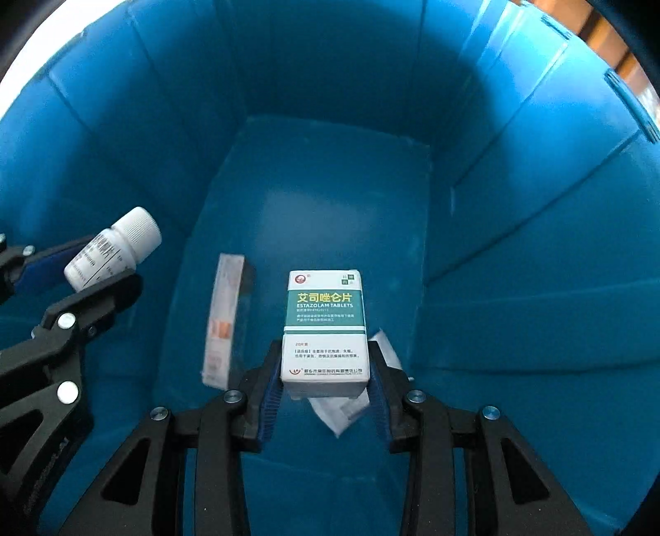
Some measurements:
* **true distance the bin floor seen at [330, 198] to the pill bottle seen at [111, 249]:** 0.284 meters.
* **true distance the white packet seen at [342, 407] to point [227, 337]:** 0.142 meters.
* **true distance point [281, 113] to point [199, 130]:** 0.150 meters.
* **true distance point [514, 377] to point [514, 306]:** 0.048 meters.
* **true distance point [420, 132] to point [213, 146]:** 0.308 meters.
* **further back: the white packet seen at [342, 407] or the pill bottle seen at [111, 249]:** The white packet.
